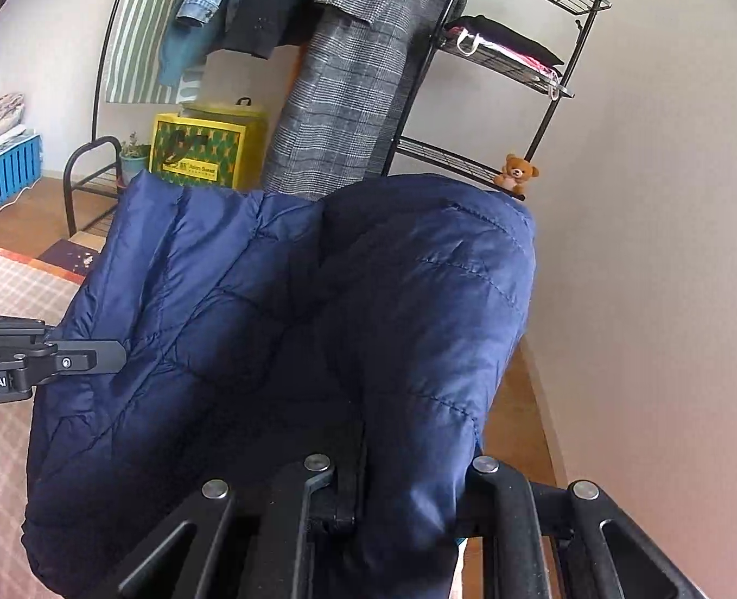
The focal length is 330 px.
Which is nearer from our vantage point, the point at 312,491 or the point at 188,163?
the point at 312,491

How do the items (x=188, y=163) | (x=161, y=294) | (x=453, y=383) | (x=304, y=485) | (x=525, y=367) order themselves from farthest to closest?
(x=525, y=367), (x=188, y=163), (x=161, y=294), (x=453, y=383), (x=304, y=485)

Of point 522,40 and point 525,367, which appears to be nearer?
point 522,40

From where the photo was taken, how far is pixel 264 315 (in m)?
0.164

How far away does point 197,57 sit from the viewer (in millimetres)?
536

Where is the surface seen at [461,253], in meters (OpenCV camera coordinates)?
(0.033, -0.016, 0.115)

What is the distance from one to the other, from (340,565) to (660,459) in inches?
33.94

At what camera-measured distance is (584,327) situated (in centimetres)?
91.4

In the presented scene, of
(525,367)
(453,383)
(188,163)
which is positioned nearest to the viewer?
(453,383)

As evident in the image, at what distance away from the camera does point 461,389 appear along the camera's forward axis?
8.7 centimetres

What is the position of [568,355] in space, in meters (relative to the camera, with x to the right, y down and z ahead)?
(0.664, 0.184, 0.961)

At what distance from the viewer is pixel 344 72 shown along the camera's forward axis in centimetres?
56.9

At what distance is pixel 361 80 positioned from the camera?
1.946ft

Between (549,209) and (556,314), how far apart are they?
0.460m

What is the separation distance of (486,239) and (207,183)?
0.890 metres

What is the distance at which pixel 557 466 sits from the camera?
83.1cm

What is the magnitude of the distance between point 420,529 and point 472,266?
0.084 metres

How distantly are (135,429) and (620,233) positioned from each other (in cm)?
116.5

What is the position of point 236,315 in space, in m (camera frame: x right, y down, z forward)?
(-0.067, 0.008, 0.160)

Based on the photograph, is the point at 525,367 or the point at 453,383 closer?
the point at 453,383

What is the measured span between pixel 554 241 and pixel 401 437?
1336mm

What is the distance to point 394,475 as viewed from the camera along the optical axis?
74mm

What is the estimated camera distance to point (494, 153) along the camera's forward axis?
108.6cm
